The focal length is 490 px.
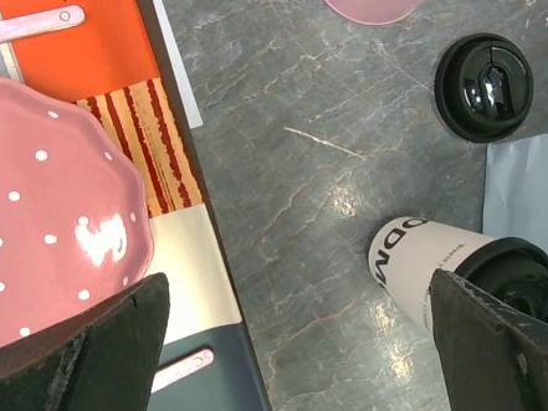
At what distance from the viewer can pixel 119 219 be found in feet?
1.126

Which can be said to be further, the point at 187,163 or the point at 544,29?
the point at 544,29

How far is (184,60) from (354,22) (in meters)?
0.134

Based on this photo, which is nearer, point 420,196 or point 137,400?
point 137,400

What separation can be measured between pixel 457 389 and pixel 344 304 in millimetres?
273

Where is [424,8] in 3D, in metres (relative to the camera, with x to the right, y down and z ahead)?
(0.122, -0.160, 0.390)

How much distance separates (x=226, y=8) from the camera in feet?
1.187

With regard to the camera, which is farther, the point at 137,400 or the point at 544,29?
the point at 544,29

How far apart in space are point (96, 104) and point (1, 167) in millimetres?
73

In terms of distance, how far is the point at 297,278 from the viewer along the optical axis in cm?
38.1

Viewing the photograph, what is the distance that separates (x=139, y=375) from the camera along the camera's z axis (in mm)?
123

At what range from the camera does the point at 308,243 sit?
1.252 ft

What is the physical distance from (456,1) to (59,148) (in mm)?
327

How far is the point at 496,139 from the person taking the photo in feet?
1.308

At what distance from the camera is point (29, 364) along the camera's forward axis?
82 millimetres

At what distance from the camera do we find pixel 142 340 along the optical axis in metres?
0.125

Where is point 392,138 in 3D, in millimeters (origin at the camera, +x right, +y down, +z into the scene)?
(96, -54, 390)

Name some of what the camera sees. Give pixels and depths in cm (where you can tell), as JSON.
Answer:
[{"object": "white paper cup", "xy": [428, 268]}, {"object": "loose black lid", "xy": [484, 86], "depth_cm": 38.1}]
